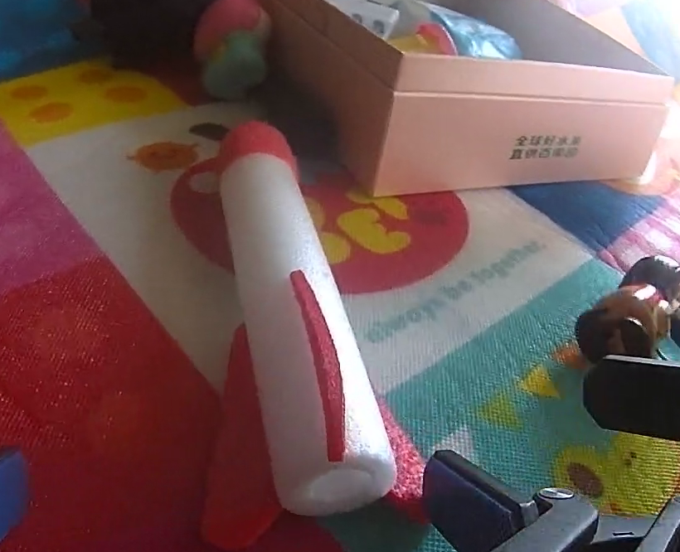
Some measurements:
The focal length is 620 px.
Relative to the camera, pixel 541,85 sits at a depth of 27.5 centimeters.
Between the foam rocket at 296,331 and pixel 326,123, the one that lies farther from the camera is pixel 326,123.
The camera is separated from pixel 87,305 by 19.1 centimeters.
Along the camera's viewing axis, pixel 646,315 is 19.8 centimeters out.
